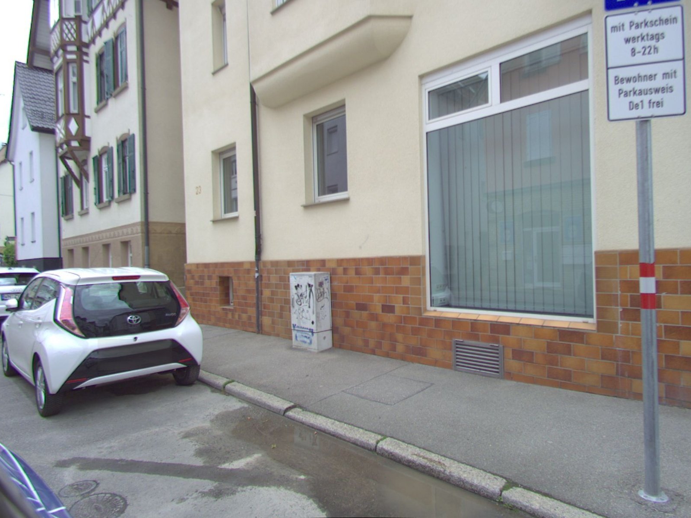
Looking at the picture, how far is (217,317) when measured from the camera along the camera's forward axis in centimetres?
893

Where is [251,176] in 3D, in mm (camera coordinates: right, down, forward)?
(-1741, -1495, 8147)

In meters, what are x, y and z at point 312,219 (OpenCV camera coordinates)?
(-0.53, -0.62, 6.88)

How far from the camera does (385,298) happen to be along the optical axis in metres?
5.77

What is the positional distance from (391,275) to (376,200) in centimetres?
102

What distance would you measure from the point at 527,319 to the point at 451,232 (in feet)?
5.24

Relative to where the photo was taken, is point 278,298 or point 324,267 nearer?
point 324,267

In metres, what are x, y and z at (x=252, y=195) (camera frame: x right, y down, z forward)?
(-1.73, -1.15, 8.13)

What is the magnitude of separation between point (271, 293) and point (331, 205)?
2.02m

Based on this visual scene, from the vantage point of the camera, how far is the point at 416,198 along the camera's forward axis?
537 centimetres

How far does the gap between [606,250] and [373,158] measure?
124 inches

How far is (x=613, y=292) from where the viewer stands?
3792mm

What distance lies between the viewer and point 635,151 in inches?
145

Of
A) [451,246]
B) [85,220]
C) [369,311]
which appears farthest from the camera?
[85,220]

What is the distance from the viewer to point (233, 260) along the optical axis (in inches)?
336

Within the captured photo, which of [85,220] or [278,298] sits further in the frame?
[85,220]

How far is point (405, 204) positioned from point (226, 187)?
17.3 ft

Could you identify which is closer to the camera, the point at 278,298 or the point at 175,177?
the point at 278,298

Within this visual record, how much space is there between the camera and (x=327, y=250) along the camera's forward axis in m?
6.66

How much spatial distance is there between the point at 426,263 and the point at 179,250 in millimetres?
9820

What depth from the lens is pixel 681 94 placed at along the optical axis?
236cm

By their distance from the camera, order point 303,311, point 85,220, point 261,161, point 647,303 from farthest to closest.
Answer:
point 85,220
point 261,161
point 303,311
point 647,303

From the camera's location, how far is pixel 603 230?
3903mm
